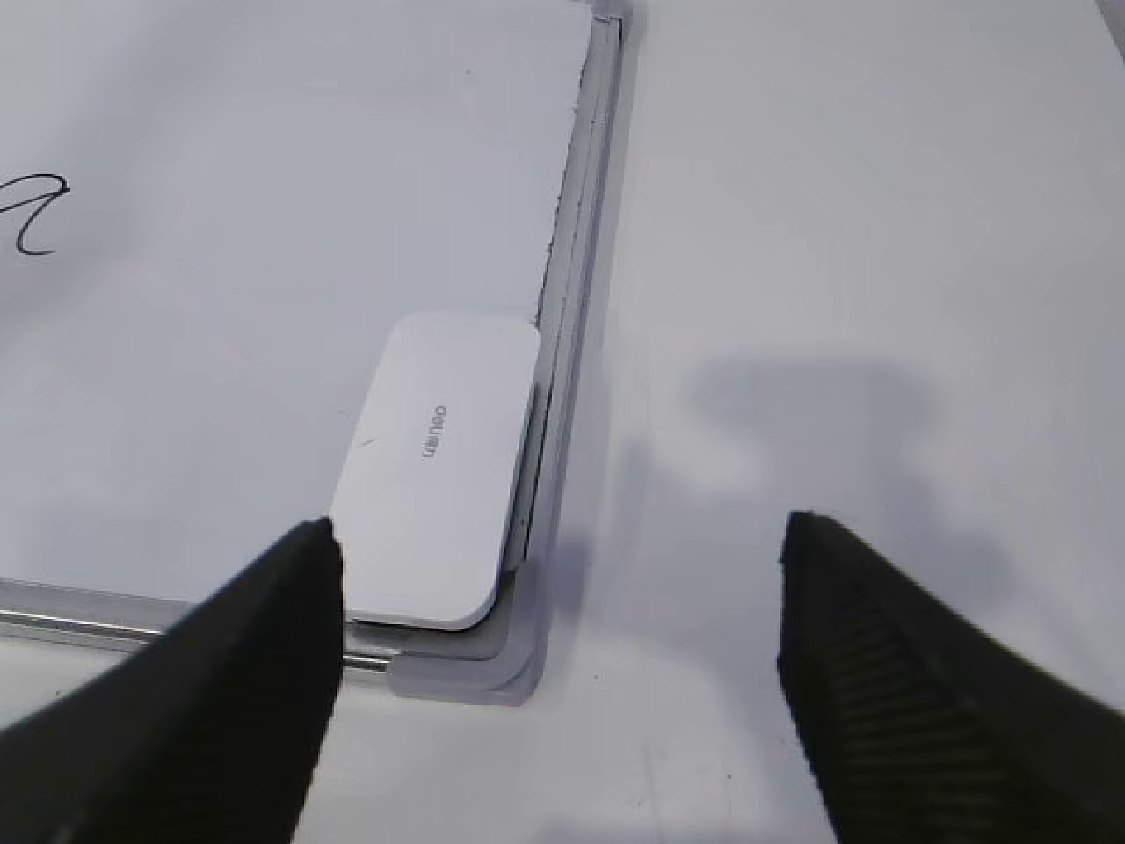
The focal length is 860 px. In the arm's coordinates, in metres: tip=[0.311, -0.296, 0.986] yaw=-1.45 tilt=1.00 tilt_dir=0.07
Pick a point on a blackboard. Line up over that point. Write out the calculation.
Blackboard: pixel (266, 211)
Where the gripper would land: (500, 786)
Offset right in the picture ~ -0.120 m
Offset up in the picture ~ 0.263 m
Picture right, in the arm's axes = (cos(yaw), sin(yaw)) = (cos(-1.45), sin(-1.45)) = (0.121, -0.993)
Picture up, in the arm's axes = (-sin(yaw), cos(yaw)) = (0.993, 0.121)
Move = offset right * picture right + offset up * picture up = -0.120 * (0.121, -0.993) + 0.263 * (0.993, 0.121) = (0.247, 0.151) m
Target = tip + move = (0.311, -0.296) + (0.247, 0.151) = (0.558, -0.145) m
Length of the move = sqrt(0.247**2 + 0.151**2) = 0.289 m
Lined up to begin with (within 0.02 m)? 0.289 >= 0.02, so no
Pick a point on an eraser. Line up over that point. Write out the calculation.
Eraser: pixel (442, 465)
Where the gripper would land: (500, 786)
Offset right in the picture ~ -0.024 m
Offset up in the picture ~ 0.099 m
Picture right, in the arm's axes = (cos(yaw), sin(yaw)) = (cos(-1.45), sin(-1.45)) = (0.121, -0.993)
Picture up, in the arm's axes = (-sin(yaw), cos(yaw)) = (0.993, 0.121)
Move = offset right * picture right + offset up * picture up = -0.024 * (0.121, -0.993) + 0.099 * (0.993, 0.121) = (0.095, 0.036) m
Target = tip + move = (0.311, -0.296) + (0.095, 0.036) = (0.406, -0.260) m
Length of the move = sqrt(0.095**2 + 0.036**2) = 0.102 m
Lined up to begin with (within 0.02 m)? 0.102 >= 0.02, so no
